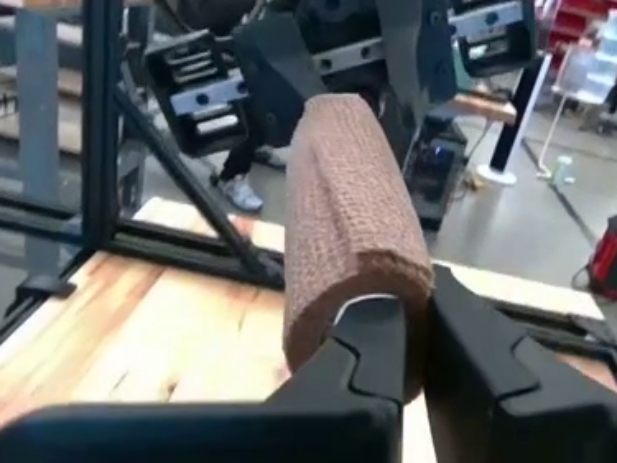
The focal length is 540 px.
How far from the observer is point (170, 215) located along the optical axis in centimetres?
85.6

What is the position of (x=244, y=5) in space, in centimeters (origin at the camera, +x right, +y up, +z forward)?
(-25.7, 91.9, 215.9)

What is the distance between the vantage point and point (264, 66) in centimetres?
22.3

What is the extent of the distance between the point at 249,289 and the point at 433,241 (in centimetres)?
201.6

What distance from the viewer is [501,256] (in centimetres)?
258.9

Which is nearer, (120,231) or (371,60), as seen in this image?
(371,60)

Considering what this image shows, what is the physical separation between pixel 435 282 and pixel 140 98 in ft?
2.105

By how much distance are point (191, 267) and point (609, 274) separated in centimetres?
224.0

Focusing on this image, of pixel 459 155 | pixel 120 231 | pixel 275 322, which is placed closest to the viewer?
pixel 275 322

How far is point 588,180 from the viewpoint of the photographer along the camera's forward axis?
390.4cm

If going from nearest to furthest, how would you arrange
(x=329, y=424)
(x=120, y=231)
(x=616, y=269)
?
1. (x=329, y=424)
2. (x=120, y=231)
3. (x=616, y=269)

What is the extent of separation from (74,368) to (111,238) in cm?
23.1

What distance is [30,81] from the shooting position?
4.291 ft

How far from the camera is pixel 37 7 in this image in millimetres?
1197

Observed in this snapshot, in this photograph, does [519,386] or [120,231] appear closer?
[519,386]

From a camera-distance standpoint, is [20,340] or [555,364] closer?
[555,364]

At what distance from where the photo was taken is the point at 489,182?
3.490 m

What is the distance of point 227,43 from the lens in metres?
0.248

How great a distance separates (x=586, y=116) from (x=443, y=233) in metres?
3.116

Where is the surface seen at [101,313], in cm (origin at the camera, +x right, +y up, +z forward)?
(-23.6, -9.4, 63.9)

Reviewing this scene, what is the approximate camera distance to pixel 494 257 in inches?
100.88

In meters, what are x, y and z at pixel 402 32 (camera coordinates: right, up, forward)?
(0.038, 0.080, 0.209)

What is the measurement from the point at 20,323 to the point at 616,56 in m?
3.908
